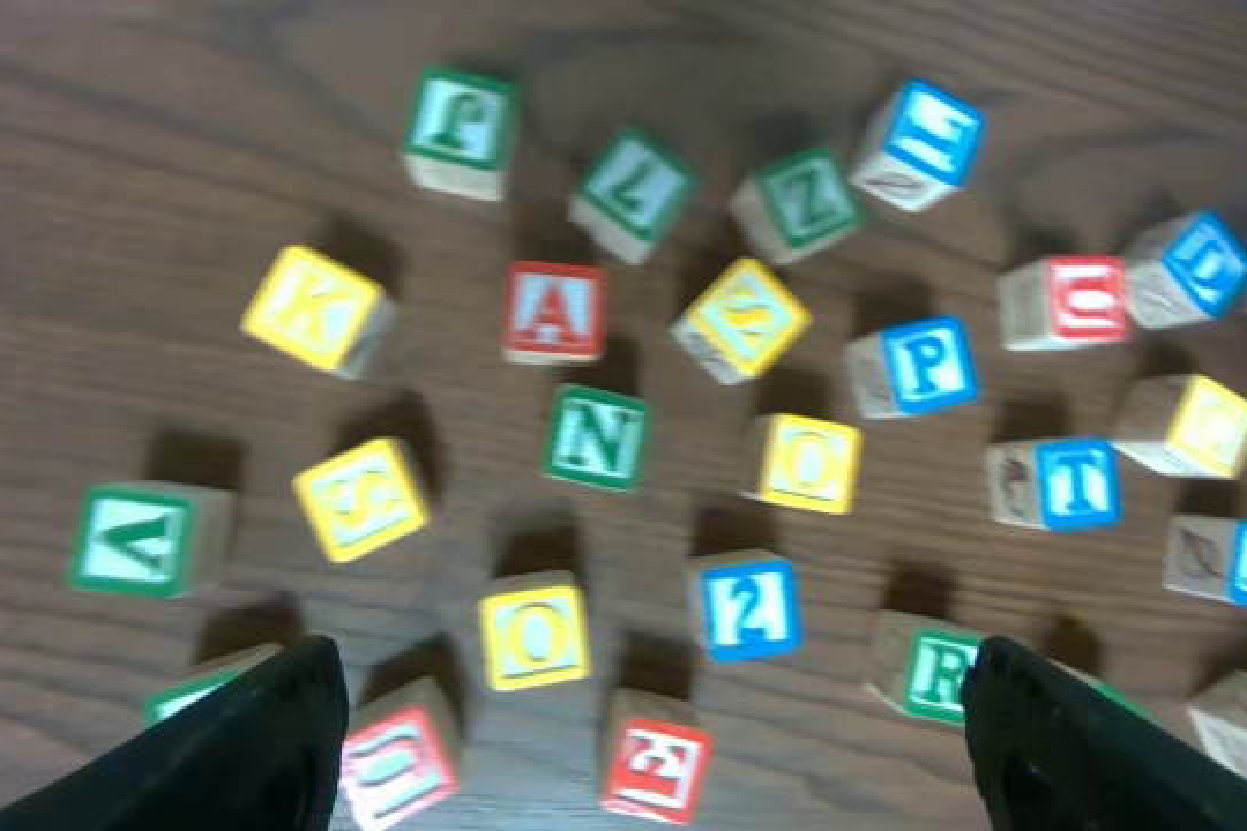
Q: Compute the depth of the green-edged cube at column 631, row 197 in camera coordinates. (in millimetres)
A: ~245 mm
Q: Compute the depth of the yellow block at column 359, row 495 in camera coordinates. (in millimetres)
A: ~228 mm
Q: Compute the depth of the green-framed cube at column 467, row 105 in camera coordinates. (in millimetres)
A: ~238 mm
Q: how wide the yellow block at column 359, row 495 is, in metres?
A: ~0.033 m
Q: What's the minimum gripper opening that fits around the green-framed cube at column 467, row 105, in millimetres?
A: ~32 mm
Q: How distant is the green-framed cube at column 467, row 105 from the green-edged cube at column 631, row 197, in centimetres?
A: ~5.9 cm
